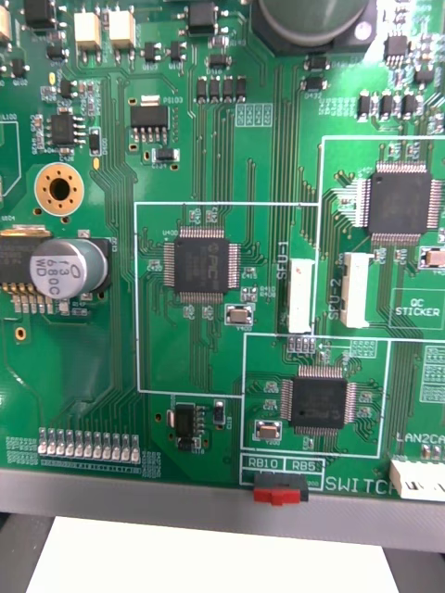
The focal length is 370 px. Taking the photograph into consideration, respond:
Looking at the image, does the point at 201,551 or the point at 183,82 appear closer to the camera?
the point at 183,82

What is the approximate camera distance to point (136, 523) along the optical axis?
3.03 inches

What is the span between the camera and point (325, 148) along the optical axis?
0.06m

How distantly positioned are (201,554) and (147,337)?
24.3 cm

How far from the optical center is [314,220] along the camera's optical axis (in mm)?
63

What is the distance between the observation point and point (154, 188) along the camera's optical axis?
6.5 centimetres

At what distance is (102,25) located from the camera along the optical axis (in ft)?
0.20

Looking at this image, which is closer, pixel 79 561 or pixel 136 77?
pixel 136 77

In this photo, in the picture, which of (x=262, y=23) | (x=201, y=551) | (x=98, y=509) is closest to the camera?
(x=262, y=23)

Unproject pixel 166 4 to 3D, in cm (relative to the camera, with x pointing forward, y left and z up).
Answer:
(6.0, 0.8, 4.9)

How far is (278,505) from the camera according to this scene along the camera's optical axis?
0.07 meters

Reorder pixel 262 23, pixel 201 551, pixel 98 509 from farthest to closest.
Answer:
pixel 201 551 → pixel 98 509 → pixel 262 23

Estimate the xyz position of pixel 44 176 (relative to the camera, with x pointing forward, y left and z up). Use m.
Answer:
(0.067, 0.032, 0.022)

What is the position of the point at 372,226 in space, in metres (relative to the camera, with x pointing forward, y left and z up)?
(0.062, -0.026, 0.012)

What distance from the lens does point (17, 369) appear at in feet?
0.24

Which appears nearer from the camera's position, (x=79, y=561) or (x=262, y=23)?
(x=262, y=23)

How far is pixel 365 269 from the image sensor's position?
6.1cm

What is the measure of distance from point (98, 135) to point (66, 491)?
7.3 centimetres

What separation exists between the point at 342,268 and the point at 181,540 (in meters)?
0.25

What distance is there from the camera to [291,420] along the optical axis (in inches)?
2.69

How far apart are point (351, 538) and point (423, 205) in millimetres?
66

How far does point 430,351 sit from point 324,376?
0.063ft

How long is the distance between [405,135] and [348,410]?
49mm
